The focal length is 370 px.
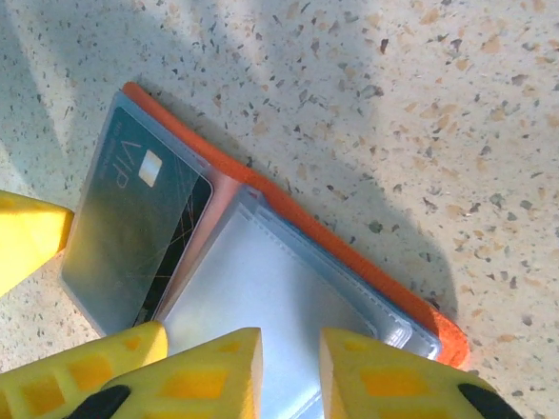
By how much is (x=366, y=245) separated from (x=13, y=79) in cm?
20.3

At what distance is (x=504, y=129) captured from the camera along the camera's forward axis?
8.5 centimetres

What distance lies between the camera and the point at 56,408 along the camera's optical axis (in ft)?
0.298

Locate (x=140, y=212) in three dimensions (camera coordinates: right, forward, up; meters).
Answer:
(-0.050, 0.135, -0.001)

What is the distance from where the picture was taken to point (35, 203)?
161mm

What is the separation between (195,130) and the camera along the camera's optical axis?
0.439ft

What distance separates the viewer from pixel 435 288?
0.315 ft

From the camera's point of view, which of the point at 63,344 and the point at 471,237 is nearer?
the point at 471,237

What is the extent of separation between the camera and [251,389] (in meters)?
0.074

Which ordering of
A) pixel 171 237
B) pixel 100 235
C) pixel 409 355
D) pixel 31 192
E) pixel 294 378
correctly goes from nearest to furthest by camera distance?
pixel 409 355, pixel 294 378, pixel 171 237, pixel 100 235, pixel 31 192

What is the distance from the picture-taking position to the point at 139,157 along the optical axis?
13.3 cm

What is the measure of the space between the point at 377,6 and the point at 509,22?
0.032 metres

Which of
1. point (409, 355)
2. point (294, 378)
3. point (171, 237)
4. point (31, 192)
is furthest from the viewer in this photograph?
point (31, 192)

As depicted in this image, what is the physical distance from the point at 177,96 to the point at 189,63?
0.49 inches

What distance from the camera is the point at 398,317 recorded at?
0.090m

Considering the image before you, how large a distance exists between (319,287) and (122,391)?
53 mm

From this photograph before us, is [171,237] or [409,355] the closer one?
[409,355]

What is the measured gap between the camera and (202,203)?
11.9cm

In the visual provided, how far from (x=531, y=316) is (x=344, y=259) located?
0.151 feet

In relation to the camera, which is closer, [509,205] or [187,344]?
[509,205]

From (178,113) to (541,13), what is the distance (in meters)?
0.111

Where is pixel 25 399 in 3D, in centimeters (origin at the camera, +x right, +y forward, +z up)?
(-6.0, 8.8, -4.5)

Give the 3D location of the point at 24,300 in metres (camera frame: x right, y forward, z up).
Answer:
(-0.143, 0.210, -0.051)
